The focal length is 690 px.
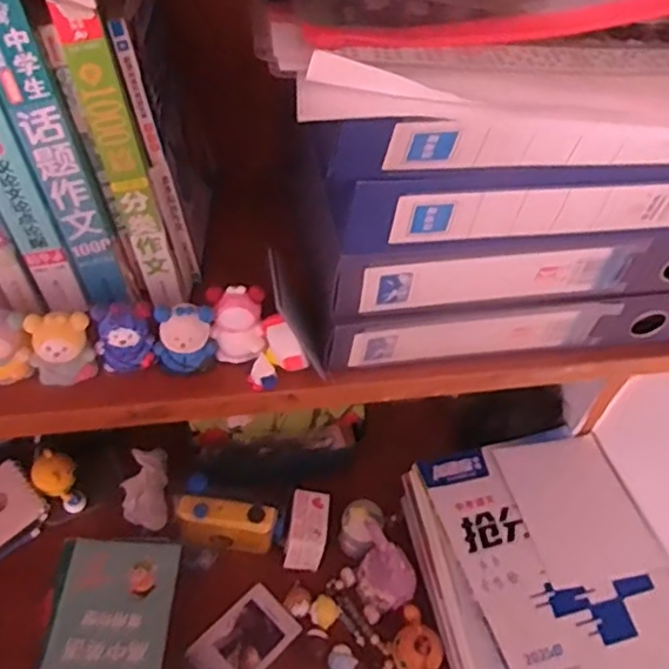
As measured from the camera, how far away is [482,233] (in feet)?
1.312

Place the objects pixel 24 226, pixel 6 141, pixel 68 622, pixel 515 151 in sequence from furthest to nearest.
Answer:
pixel 68 622 > pixel 24 226 > pixel 6 141 > pixel 515 151

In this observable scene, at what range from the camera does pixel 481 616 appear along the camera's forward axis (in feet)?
2.162

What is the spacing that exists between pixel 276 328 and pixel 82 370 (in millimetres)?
131

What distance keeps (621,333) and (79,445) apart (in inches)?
23.54

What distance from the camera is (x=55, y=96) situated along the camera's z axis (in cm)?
37.6

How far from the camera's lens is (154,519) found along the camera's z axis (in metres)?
0.778

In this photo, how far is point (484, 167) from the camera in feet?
1.158

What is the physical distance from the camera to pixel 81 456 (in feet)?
2.654

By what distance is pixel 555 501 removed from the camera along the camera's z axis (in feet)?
2.395

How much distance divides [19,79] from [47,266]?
0.143 metres

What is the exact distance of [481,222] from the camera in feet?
1.292

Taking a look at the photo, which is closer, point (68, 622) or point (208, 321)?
point (208, 321)

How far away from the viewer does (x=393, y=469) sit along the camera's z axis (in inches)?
31.78

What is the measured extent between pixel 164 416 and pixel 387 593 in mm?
356

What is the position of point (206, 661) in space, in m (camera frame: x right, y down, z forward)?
(-0.125, 0.318, 0.690)

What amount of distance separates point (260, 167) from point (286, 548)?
40.2cm

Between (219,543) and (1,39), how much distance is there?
562 mm

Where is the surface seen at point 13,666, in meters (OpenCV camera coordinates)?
(-0.314, 0.324, 0.689)

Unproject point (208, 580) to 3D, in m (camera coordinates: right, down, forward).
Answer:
(-0.133, 0.258, 0.741)

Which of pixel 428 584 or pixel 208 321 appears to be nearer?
pixel 208 321

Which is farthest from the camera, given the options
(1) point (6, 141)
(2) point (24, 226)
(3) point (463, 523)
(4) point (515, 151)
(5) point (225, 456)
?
(5) point (225, 456)

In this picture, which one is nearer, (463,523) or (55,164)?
(55,164)
